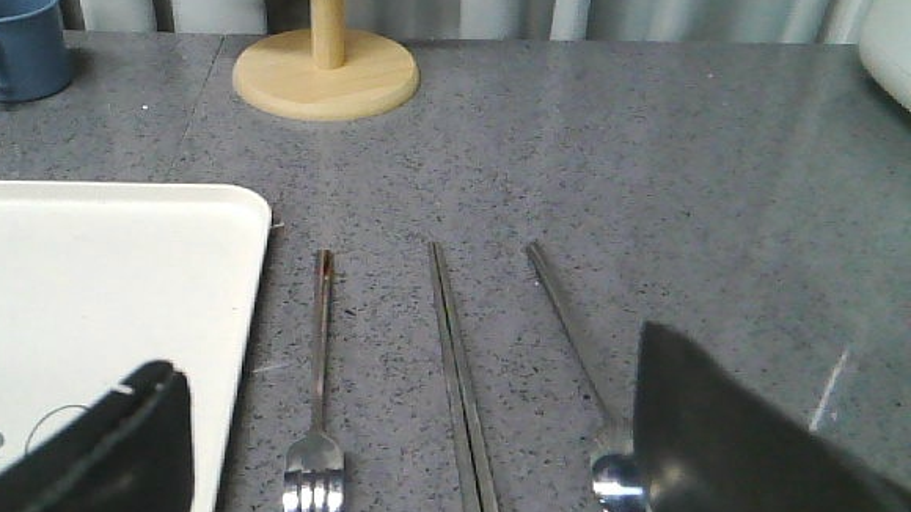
If we only count the gripper's forward direction, how far is the fork from the fingertips, in cm?
Answer:
17.0 cm
If we only count the gripper's forward direction, how far is the spoon from the fingertips, in cm?
Answer:
16.4 cm
If we only count the gripper's forward direction, how far is the tray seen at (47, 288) from the fingertips, in cm?
Answer:
26.7 cm
To grab the fork, do I steer left or right?
Answer:
Left
How far sideways must you move the gripper to be aligned with the tray, in cm?
Answer:
Left: 19.2 cm
which way to nudge the arm for the spoon, left or right
Answer:
Right
